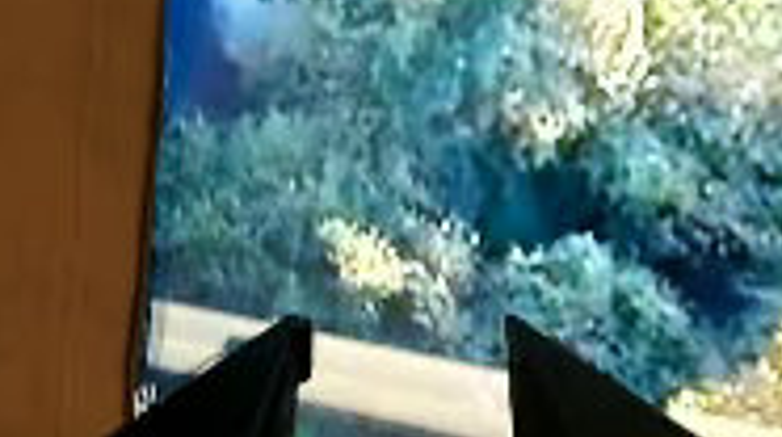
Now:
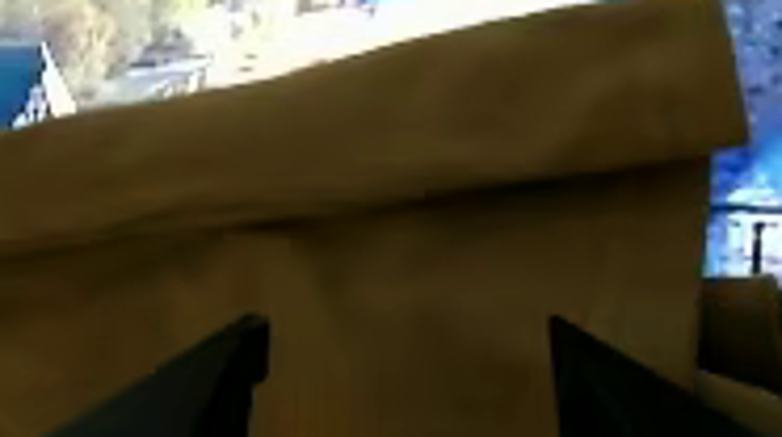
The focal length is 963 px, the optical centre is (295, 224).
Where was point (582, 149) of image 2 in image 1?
out of view
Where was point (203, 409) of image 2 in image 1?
on the gripper
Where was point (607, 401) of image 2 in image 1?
on the gripper
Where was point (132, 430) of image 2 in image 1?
on the gripper
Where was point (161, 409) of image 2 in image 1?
on the gripper
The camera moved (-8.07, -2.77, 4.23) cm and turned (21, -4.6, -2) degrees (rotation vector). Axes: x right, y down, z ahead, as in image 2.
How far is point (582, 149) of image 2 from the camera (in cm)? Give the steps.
Same point in image 1: out of view, so can't triangulate
Estimated depth ≈ 20.9 cm
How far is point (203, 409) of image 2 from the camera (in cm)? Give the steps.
Same point in image 1: it moves with the camera, so can't triangulate
Estimated depth ≈ 12.7 cm
